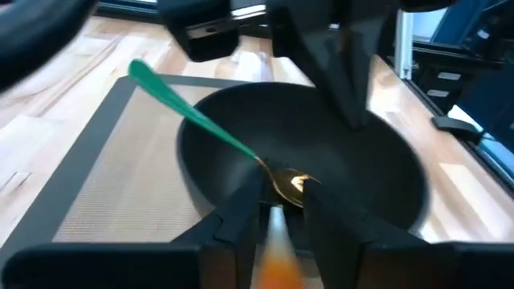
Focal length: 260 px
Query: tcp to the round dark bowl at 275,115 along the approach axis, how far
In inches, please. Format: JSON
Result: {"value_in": 4.4}
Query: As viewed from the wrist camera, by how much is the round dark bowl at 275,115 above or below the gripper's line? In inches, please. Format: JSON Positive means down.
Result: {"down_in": -0.3}
